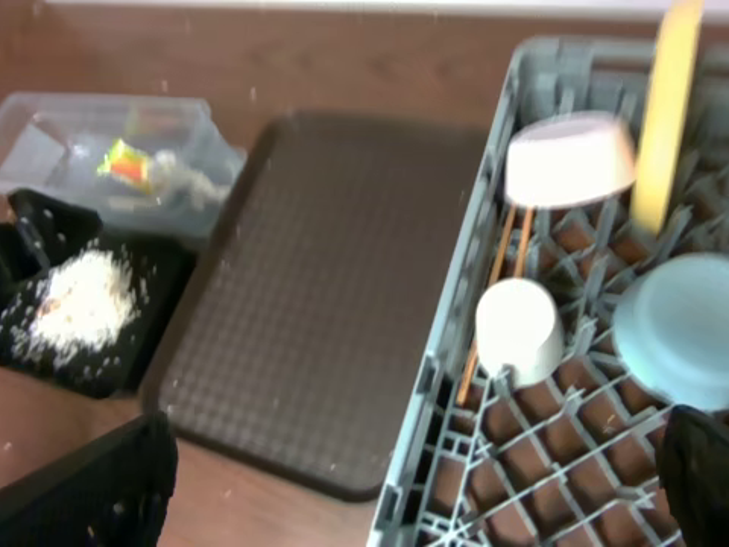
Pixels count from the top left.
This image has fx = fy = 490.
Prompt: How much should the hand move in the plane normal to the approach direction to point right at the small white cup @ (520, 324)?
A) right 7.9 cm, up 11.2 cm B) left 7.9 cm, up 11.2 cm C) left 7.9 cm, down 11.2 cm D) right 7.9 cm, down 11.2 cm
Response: D)

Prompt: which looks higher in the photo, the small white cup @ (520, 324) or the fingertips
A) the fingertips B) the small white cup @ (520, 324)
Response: B)

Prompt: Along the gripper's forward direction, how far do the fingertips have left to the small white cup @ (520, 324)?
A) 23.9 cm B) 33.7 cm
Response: A)

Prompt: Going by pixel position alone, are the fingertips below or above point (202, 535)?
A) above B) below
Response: A)

